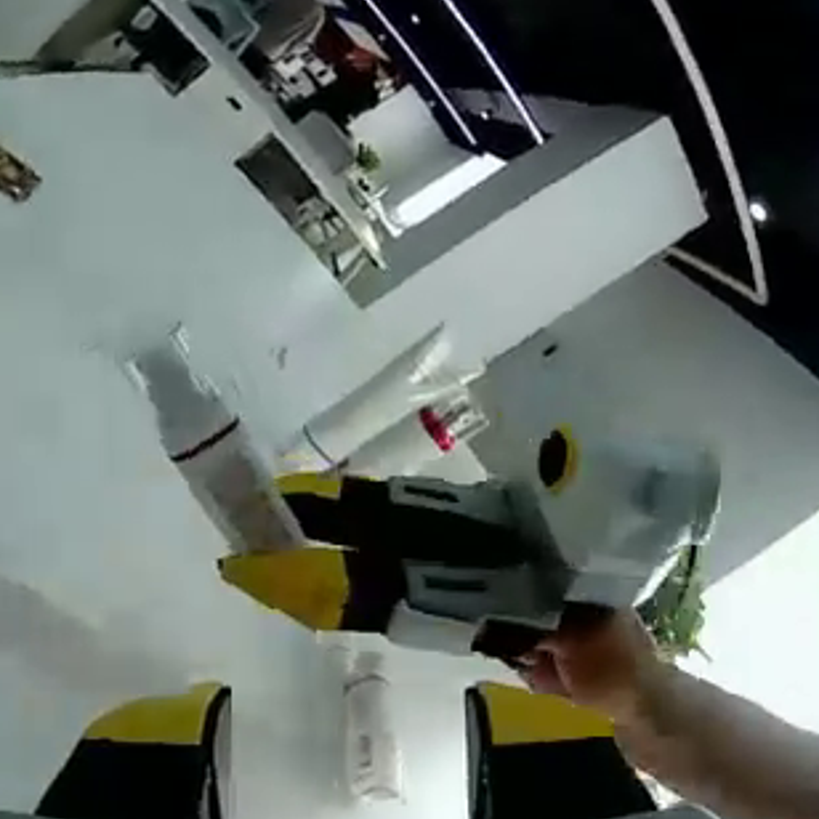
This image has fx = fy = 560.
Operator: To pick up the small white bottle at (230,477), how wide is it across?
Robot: 0.025 m
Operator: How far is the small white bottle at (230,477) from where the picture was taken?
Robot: 0.195 m
